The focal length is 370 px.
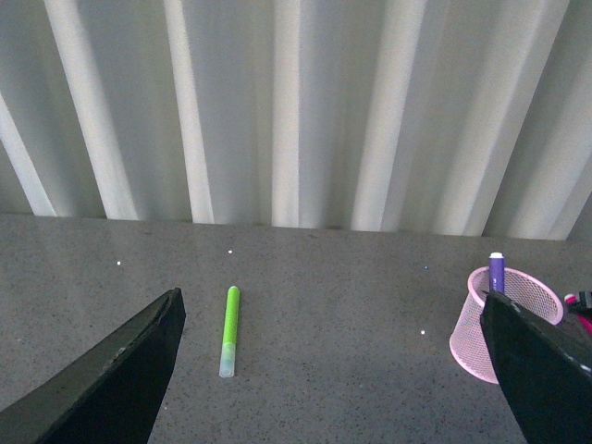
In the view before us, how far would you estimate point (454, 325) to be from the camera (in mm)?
478

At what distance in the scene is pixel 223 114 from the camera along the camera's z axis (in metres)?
0.57

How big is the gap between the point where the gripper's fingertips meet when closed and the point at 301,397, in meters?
0.32

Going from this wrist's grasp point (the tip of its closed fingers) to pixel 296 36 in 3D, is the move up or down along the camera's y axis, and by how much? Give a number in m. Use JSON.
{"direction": "up", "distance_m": 0.274}

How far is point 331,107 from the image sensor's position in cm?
56.7

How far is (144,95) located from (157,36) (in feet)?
0.31

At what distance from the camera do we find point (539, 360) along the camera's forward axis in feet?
0.26

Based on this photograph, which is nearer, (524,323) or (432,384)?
(524,323)

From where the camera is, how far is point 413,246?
2.094 ft

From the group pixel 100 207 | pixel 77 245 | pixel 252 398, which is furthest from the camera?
pixel 100 207

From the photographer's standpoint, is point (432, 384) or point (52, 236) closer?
point (432, 384)

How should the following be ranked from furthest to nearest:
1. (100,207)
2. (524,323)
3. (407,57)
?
(100,207), (407,57), (524,323)

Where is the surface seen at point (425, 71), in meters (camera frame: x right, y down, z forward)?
(0.185, -0.223, 0.524)

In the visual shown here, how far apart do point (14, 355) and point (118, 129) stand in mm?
345

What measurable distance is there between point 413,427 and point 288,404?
124 mm

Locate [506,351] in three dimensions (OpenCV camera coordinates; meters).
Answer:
(0.051, 0.030, 0.088)

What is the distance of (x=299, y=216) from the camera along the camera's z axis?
2.166 ft

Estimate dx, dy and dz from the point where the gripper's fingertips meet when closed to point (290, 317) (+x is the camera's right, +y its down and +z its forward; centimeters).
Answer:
(-1.5, 9.5, 37.5)

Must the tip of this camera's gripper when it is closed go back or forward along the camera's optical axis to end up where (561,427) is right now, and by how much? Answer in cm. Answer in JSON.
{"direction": "back", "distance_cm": 2.8}

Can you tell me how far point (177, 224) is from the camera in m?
0.67

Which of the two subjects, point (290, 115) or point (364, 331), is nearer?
point (364, 331)

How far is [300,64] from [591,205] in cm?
57.5

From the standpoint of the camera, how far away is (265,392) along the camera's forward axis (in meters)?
0.38

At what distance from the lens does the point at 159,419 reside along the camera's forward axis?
13.94 inches

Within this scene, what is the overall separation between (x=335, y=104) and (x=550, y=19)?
298 mm

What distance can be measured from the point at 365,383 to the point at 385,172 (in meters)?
0.34

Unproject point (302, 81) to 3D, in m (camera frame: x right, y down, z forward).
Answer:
(0.009, -0.205, 0.518)
